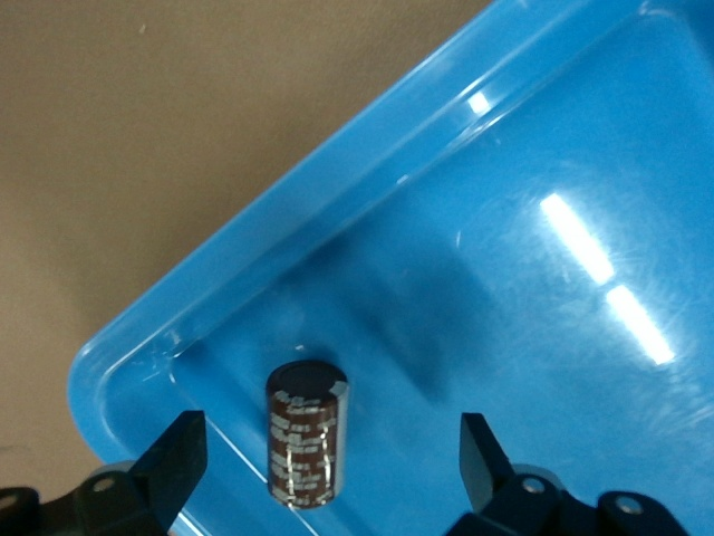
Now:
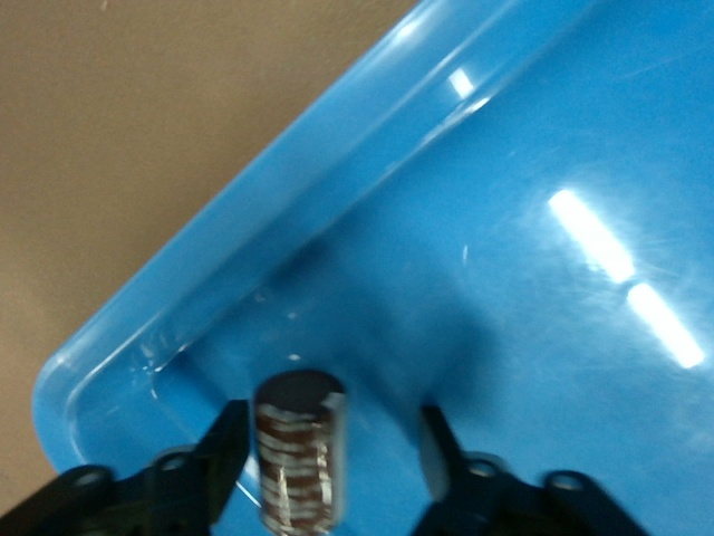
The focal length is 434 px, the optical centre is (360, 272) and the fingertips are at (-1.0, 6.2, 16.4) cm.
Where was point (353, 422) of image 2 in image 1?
[353, 407]
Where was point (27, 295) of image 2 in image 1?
[55, 285]
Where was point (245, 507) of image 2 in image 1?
[254, 480]
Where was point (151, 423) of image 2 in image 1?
[170, 403]
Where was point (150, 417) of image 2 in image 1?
[169, 397]
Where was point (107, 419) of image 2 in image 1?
[132, 399]
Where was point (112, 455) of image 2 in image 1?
[137, 429]
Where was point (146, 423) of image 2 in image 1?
[166, 403]
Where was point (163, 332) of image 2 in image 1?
[183, 323]
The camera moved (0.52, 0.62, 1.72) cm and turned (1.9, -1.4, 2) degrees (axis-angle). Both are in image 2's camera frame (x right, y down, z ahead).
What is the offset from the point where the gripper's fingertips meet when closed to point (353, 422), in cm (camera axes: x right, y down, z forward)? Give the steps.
Match in image 1: (353, 407)
Lens distortion: small, but the point shifts too little to triangulate reliably
Depth: about 15.4 cm
Right of the camera = (x - centre x) * depth / focal length = (353 - 360) * 15.4 / 434 = -0.2 cm
Down from the camera = (y - centre y) * depth / focal length = (422 - 272) * 15.4 / 434 = 5.3 cm
From the fingertips = (right, down, depth) - fingertips = (-0.2, 5.3, 15.4) - (-1.0, 6.2, 16.4) = (0.8, -0.9, -1.0) cm
If I closed now, would that point be between the fingertips? yes
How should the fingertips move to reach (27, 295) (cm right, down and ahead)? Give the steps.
Match in image 1: (55, 285)
Lens distortion: small
With the camera's turn undone = (55, 285) rotated by (-1.9, 1.4, -2) degrees = (71, 309)
Parallax in x = 71 - 27 = 44 px
Pixels from centre = 71 - 360 = -289 px
Depth = (focal length * move right - pixels from centre * move ahead) / parallax = (434 * 0.52 - (-289) * 1.72) / 44 = (225.68 - (-497.08)) / 44 = 722.76 / 44 = 16.4 cm
Right of the camera: about -12.8 cm
Down from the camera: about 0.9 cm
From the fingertips = (right, down, depth) - fingertips = (-12.8, 0.9, 16.4) - (-1.0, 6.2, 16.4) = (-11.8, -5.3, 0.0) cm
If I closed now, would that point be between the fingertips? no
